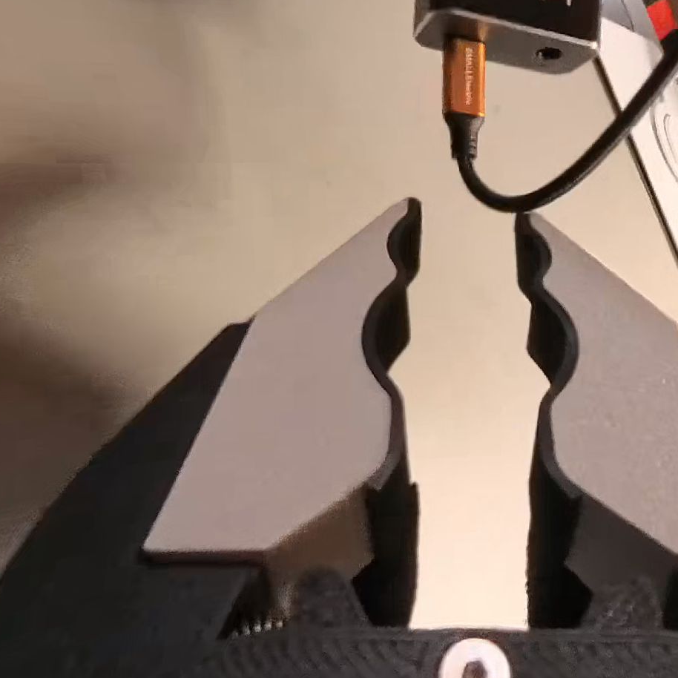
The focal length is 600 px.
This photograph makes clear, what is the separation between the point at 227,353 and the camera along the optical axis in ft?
0.317

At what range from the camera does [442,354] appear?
0.683 feet

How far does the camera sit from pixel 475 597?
0.618 ft

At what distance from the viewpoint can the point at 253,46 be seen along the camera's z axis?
19.6cm

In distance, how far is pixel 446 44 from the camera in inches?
5.86

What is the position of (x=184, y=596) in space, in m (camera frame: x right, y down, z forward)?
(-0.014, 0.025, 0.069)

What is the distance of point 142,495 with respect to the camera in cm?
7.9

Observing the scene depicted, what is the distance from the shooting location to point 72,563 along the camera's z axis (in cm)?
7.4

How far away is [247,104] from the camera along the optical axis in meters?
0.188

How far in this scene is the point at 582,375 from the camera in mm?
82
